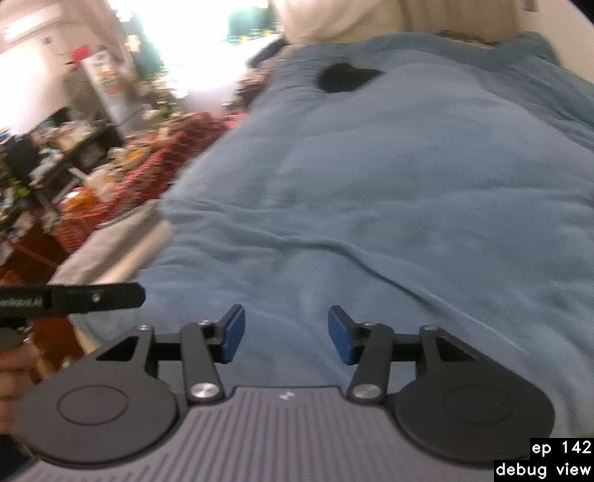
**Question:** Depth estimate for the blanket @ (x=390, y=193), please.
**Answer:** 13.5 inches

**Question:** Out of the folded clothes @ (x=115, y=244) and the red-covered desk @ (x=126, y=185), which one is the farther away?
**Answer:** the red-covered desk

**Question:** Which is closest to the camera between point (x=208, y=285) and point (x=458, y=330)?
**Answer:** point (x=458, y=330)

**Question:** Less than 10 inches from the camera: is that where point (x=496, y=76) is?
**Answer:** no

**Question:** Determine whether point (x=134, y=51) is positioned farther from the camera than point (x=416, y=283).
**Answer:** yes

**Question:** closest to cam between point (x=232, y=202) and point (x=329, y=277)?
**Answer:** point (x=329, y=277)

